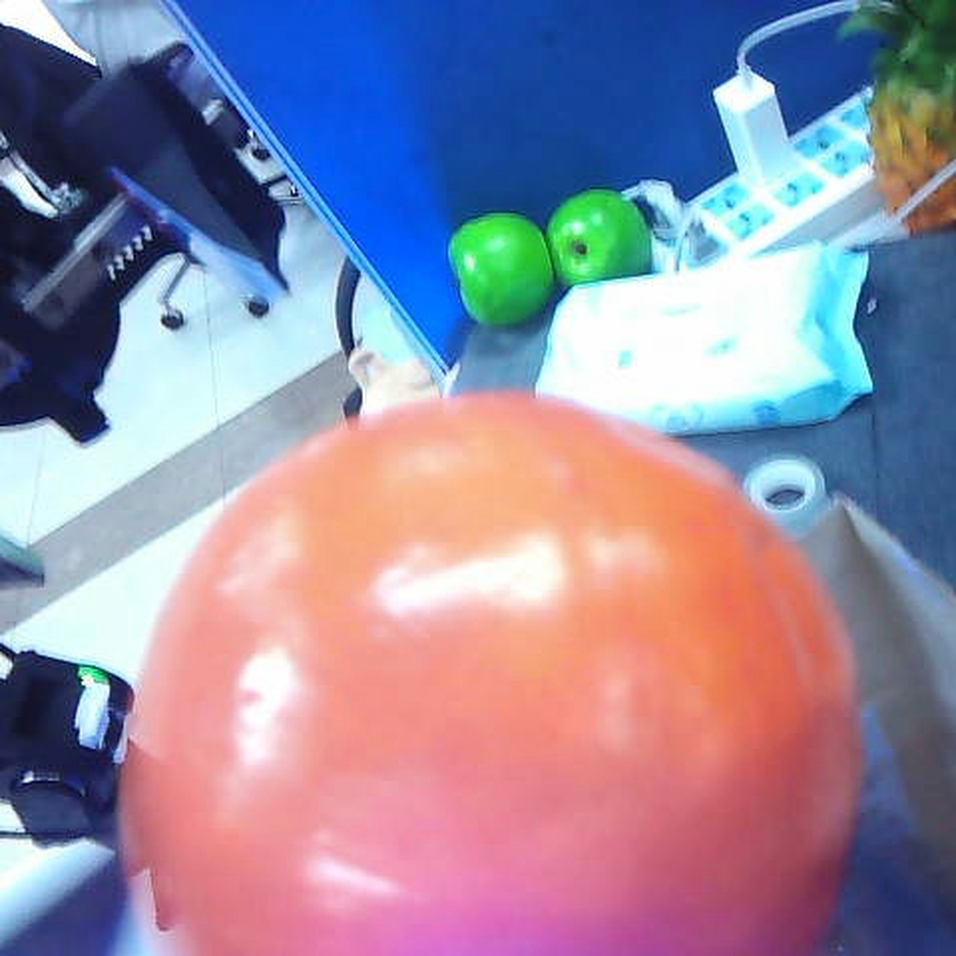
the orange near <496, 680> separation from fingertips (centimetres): 4
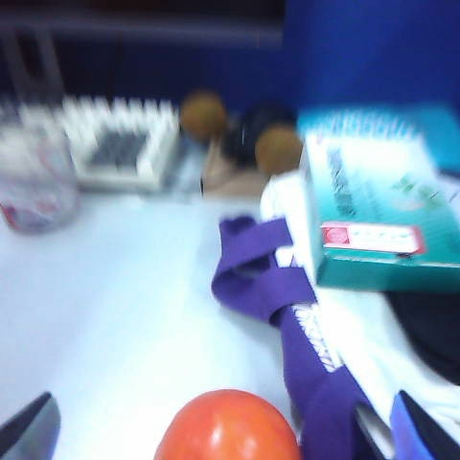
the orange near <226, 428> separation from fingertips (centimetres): 13
